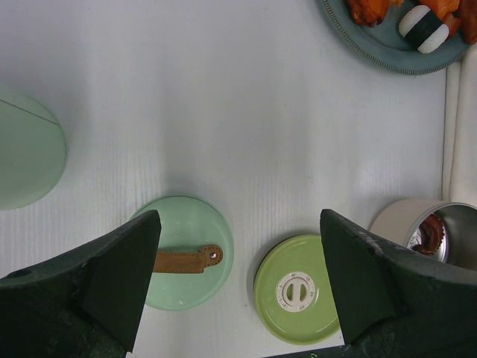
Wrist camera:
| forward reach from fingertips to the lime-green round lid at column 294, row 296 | 16 mm. |
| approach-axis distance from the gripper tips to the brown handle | 24 mm. |
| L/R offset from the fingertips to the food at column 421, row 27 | Right 187 mm. |
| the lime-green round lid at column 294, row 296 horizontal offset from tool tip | Right 55 mm. |
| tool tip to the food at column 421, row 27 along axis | 224 mm. |
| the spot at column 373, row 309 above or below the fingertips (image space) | Below. |
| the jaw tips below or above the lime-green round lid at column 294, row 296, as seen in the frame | Above. |
